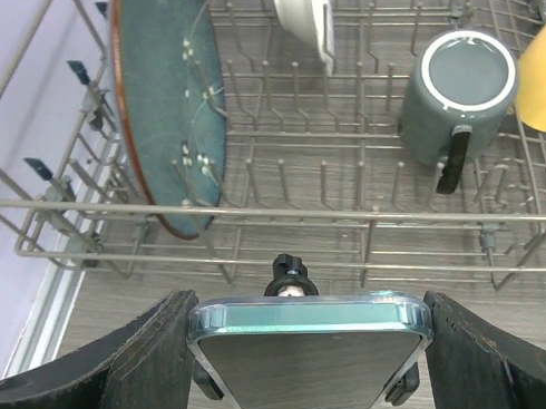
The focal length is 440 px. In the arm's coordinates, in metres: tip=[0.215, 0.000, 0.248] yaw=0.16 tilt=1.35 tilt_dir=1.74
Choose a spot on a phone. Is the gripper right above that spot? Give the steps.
Phone: pixel (282, 357)
Going straight down, the gripper lands at: (323, 401)
Offset right in the image ≈ -0.009 m
Offset up in the image ≈ -0.019 m (measured in the arm's xy plane; from this camera angle, the point appears above the landing spot)
Image right, in the arm's axes = (cos(yaw), sin(yaw)) = (cos(0.16), sin(0.16)) = (0.987, 0.159)
Image up, in the arm's axes = (-sin(yaw), cos(yaw)) = (-0.159, 0.987)
Move = offset right × image right + offset up × image up = -0.009 × (0.987, 0.159) + (-0.019) × (-0.159, 0.987) = (-0.006, -0.020) m
Goal = tip + move = (0.215, 0.000) + (-0.006, -0.020) = (0.209, -0.020) m
Distance to move = √((-0.006)² + (-0.020)²) = 0.021 m
Lined up (within 0.02 m)? 0.021 ≥ 0.02, so no
